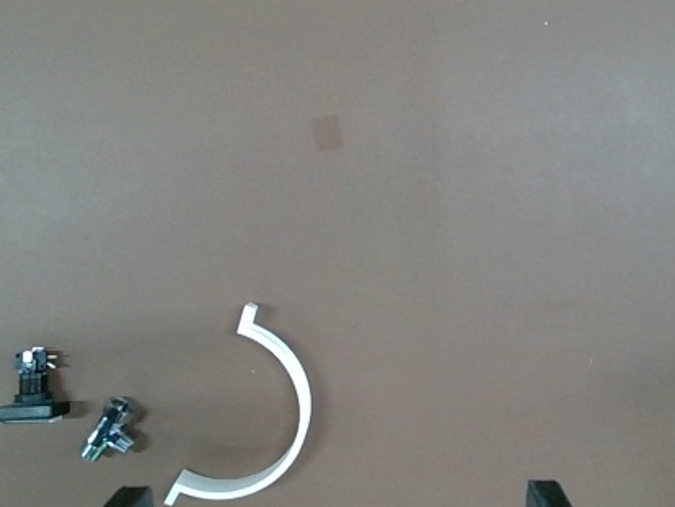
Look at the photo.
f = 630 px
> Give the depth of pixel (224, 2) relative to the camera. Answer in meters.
0.554 meters
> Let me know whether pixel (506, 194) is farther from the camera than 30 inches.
no
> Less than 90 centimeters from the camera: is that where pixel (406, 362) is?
yes
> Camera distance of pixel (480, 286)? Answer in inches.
21.8 inches
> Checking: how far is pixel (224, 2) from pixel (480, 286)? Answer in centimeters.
33.2 centimeters
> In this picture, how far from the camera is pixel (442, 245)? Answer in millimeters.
554 millimeters
